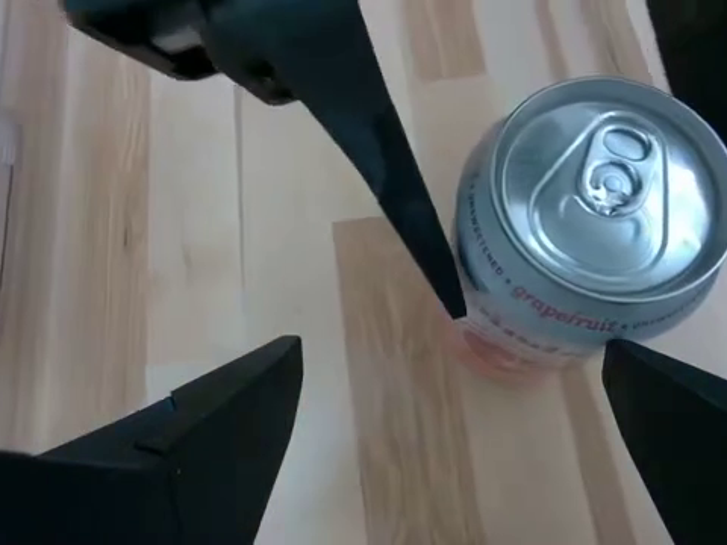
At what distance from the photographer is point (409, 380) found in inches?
8.28

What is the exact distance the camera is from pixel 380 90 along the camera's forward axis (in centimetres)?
10.0

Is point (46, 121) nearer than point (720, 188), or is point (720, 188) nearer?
point (720, 188)

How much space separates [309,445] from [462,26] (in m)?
0.23

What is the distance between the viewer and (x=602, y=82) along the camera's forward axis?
0.354 ft

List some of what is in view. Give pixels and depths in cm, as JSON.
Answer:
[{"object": "can", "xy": [599, 180], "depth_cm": 10.3}]

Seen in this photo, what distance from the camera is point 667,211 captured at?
0.327ft

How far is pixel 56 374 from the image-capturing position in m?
0.23

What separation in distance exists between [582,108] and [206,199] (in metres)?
0.19

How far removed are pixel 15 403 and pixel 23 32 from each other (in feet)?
0.67

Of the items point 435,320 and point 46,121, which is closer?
point 435,320

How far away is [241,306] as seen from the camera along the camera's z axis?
22.7cm

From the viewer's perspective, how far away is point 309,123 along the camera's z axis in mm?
254

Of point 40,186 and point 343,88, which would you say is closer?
point 343,88

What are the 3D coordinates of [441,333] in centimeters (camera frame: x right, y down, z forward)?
(3.5, 2.7, 21.5)

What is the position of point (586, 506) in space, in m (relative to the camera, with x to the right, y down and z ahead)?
(0.091, 0.095, 0.189)

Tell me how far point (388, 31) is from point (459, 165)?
91 millimetres

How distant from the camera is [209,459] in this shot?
0.07 m
